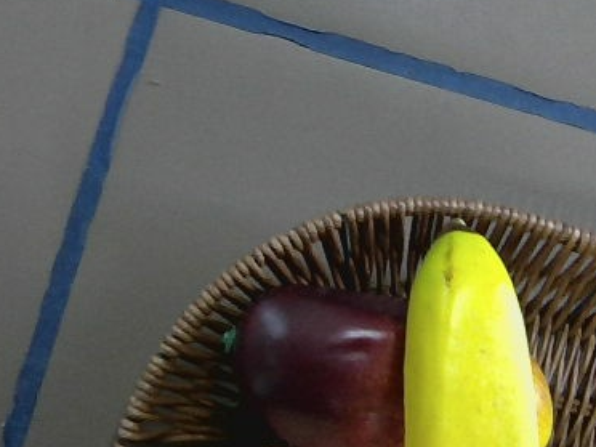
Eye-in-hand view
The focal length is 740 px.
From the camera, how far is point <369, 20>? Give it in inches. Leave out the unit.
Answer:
12.5
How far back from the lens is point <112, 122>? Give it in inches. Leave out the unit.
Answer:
12.1
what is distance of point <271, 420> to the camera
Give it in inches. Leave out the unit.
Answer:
10.2
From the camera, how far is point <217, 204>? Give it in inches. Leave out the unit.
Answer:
12.2
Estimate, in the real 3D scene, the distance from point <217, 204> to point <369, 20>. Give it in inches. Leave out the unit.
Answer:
4.0
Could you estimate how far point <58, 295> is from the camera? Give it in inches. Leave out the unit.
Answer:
12.0
